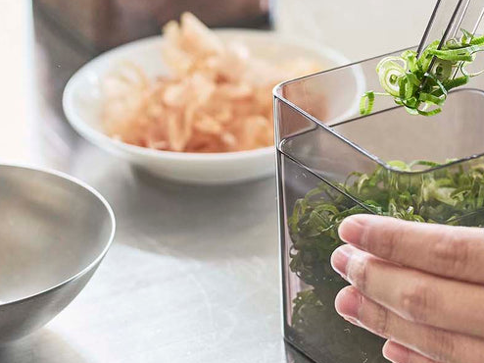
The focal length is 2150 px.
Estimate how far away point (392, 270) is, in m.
0.85
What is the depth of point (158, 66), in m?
1.21
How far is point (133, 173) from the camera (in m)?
1.14
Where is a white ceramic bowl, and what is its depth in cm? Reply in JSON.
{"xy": [154, 66], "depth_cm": 120.7}
